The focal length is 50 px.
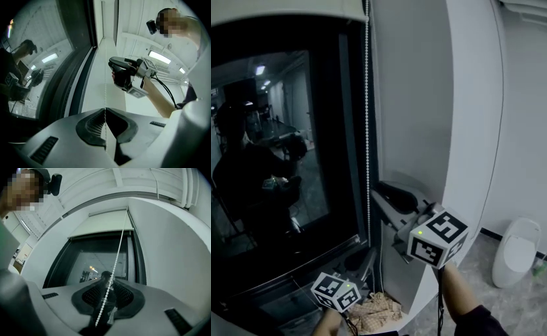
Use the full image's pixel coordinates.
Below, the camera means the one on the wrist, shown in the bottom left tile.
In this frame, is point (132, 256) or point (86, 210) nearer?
point (132, 256)

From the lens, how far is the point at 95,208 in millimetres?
861

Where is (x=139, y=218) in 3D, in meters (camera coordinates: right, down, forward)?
(0.232, -0.227, 0.294)

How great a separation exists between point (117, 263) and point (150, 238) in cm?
22.4

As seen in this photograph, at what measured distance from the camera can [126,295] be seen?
6.4 cm

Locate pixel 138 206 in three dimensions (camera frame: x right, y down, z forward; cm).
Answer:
(21.4, -29.9, 24.7)

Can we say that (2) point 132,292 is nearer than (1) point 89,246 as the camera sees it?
Yes

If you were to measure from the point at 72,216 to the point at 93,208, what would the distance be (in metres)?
0.48

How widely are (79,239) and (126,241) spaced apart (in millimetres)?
505

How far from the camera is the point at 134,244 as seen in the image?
32.2cm

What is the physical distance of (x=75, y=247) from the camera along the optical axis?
1.753ft

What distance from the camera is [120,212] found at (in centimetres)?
67.8

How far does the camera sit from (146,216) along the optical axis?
7.34 inches

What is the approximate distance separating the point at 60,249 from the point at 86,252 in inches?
14.07

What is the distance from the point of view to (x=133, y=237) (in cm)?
35.9

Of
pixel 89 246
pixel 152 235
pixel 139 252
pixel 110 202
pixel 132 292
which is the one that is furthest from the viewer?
pixel 110 202

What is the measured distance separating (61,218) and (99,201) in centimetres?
118.5

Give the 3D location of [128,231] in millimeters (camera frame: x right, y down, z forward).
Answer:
(186, -167, 405)

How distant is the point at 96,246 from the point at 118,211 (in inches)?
30.39

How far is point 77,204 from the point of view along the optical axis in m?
0.89

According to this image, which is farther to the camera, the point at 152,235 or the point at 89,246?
the point at 89,246

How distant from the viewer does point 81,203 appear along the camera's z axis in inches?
34.38

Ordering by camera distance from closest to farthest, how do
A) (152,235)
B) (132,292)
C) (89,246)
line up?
(132,292) → (152,235) → (89,246)
